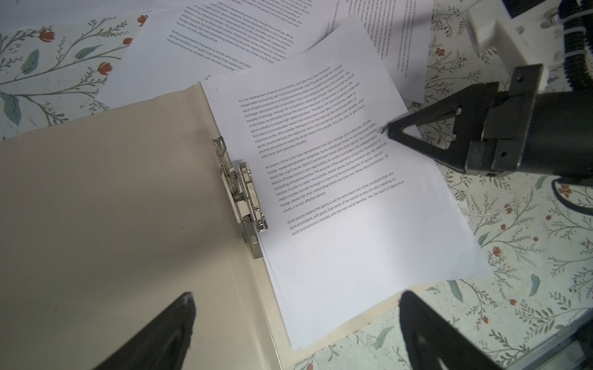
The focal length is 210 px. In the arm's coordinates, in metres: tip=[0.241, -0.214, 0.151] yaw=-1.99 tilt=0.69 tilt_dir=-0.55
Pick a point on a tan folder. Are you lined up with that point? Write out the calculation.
Tan folder: at (120, 234)
Where the gripper would land if it went straight down: (281, 263)
Gap right in the picture ≈ -0.166 m
Gap up in the picture ≈ 0.030 m
Picture right, in the arm's axes = (cos(yaw), sin(yaw)) = (cos(-1.99), sin(-1.99)) = (-0.407, -0.913)
Picture up, in the arm's axes = (-sin(yaw), cos(yaw)) = (0.913, -0.407)
Move = gap right * picture right + gap up * picture up = -0.166 * (-0.407, -0.913) + 0.030 * (0.913, -0.407) = (0.095, 0.139) m
New position = tip + move = (0.241, -0.214) + (0.095, 0.139) = (0.336, -0.075) m
Length of the move = sqrt(0.095^2 + 0.139^2) = 0.168 m
Lined up (within 0.02 m)? 0.168 >= 0.02, so no
